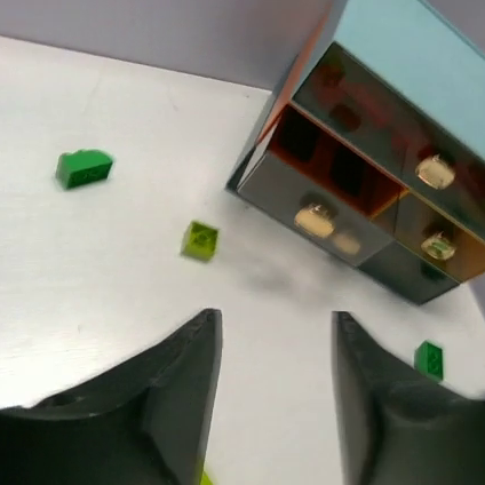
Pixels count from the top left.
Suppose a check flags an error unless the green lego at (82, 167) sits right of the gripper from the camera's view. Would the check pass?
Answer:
no
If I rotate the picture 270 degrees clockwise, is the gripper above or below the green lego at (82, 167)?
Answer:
above
